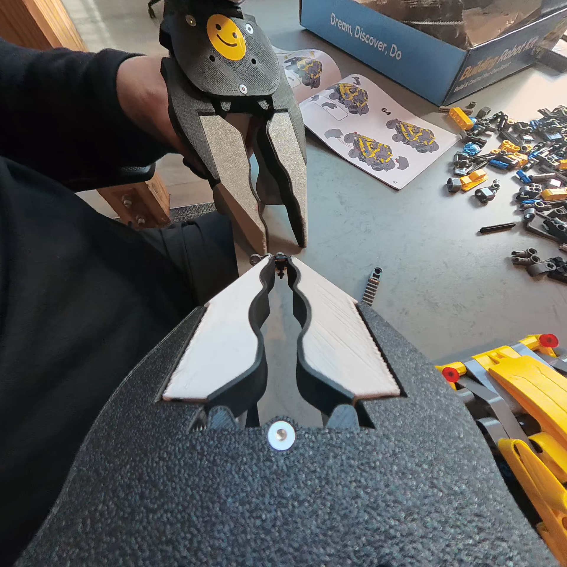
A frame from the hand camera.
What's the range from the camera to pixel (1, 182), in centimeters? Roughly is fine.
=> I'd say 16 cm.
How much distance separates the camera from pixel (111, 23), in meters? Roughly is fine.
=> 2.36 m from the camera.
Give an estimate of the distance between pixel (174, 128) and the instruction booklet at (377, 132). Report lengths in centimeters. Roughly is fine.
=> About 24 cm apart.
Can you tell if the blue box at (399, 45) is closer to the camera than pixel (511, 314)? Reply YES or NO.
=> NO
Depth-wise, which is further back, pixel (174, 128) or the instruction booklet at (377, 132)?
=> The instruction booklet at (377, 132) is the more distant one.
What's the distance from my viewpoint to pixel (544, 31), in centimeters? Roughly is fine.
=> 30 cm from the camera.
